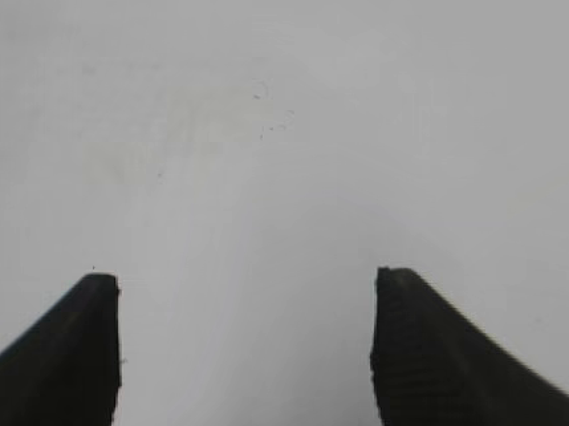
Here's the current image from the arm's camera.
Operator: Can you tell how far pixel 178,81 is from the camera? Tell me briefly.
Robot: Pixel 178,81 is at a depth of 0.477 metres.
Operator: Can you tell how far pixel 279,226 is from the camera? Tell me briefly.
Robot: Pixel 279,226 is at a depth of 0.410 metres.
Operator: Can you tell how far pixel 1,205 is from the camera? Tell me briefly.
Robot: Pixel 1,205 is at a depth of 0.407 metres.
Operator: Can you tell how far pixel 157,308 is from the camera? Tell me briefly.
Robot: Pixel 157,308 is at a depth of 0.373 metres.
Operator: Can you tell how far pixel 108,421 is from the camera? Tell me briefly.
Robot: Pixel 108,421 is at a depth of 0.113 metres.
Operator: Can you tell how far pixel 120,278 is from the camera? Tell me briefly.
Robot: Pixel 120,278 is at a depth of 0.383 metres.
